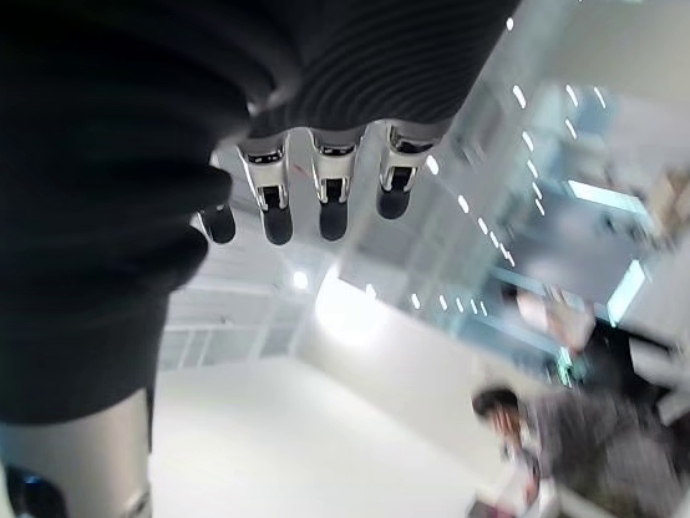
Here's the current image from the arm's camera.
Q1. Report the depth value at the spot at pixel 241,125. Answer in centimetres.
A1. 7 centimetres

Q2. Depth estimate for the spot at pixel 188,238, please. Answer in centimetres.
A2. 6 centimetres

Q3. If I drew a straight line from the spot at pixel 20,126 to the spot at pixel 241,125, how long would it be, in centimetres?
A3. 3 centimetres

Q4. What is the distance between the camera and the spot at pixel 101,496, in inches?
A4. 2 inches

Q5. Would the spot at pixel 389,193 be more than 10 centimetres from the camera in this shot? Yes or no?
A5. Yes

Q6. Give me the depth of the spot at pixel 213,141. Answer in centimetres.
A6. 6 centimetres

